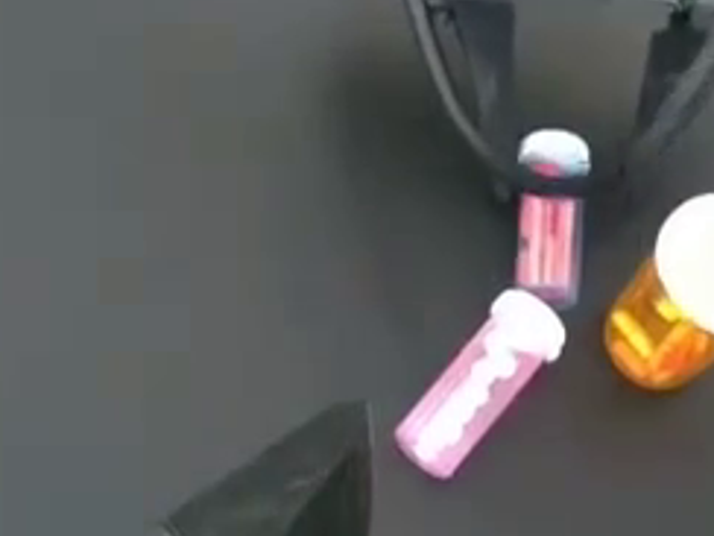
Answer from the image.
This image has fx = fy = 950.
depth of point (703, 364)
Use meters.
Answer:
Roughly 0.306 m.
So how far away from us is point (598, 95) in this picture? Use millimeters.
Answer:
Approximately 381 mm.
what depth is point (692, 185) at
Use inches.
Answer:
Around 14.5 in.
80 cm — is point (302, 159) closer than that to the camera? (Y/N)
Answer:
Y.
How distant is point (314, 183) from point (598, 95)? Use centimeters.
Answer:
I'd say 12.6 cm.
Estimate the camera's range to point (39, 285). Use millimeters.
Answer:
It's 317 mm away.
